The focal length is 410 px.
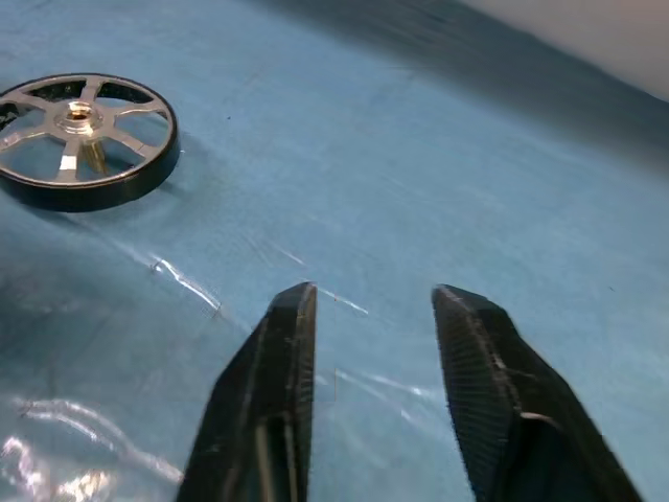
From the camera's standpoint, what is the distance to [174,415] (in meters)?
0.150

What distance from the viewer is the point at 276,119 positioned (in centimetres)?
25.9

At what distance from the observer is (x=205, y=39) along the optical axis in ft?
0.966

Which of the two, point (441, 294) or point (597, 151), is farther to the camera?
point (597, 151)

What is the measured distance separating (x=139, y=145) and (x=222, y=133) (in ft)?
0.176

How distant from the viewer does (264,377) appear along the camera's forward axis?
6.5 centimetres

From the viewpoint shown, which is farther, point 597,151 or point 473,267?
point 597,151

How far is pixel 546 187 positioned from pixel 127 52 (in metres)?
0.291

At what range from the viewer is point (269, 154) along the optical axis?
24.0cm

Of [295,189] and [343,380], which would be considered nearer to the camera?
[343,380]

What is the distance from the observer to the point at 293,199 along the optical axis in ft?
0.734

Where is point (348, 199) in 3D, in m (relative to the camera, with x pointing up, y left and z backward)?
(0.030, -0.011, -0.232)

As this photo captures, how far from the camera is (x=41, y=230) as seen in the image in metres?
0.182

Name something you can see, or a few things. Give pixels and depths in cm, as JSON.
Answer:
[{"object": "spoked rotor", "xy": [81, 141], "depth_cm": 19.1}]

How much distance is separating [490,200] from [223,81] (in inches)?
7.43

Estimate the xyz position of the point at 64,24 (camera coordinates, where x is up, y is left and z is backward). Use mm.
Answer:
(150, 173, -270)

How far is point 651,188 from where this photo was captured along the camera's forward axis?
0.995 ft

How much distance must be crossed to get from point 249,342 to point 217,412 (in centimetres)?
1.5
